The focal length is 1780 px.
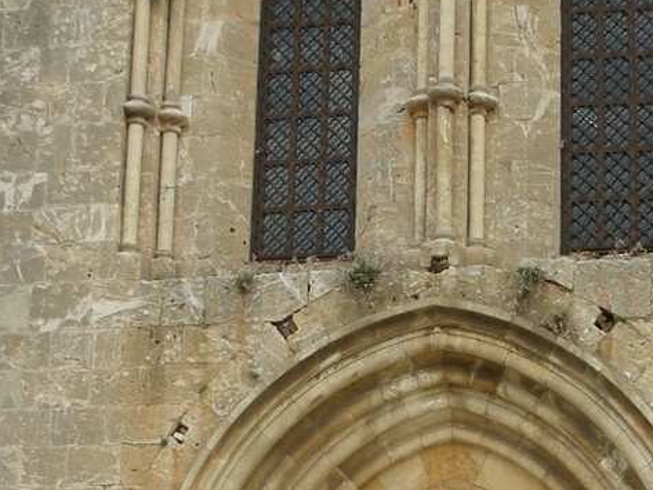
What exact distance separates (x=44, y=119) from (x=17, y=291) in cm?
115

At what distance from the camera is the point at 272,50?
12.1m

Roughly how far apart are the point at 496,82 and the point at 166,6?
7.40 feet

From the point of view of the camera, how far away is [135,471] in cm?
1083

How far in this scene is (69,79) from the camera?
38.4ft

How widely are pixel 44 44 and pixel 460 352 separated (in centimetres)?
346

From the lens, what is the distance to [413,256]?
11.0 m

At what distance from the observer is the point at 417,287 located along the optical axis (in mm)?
10800

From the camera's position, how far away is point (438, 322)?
10.7m

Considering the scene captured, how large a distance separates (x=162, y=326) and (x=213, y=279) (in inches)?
16.8

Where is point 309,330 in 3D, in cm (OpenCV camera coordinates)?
(-10, 52, 1089)

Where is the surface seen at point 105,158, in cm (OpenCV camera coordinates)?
(-139, -55, 1149)

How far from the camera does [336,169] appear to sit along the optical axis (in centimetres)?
1169

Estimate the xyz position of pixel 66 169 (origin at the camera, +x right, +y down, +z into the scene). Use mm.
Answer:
(-1643, -476, 11536)

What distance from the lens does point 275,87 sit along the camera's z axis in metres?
12.0

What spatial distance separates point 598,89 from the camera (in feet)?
37.4

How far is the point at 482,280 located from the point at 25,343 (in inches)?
114

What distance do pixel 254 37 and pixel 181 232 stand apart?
146 cm
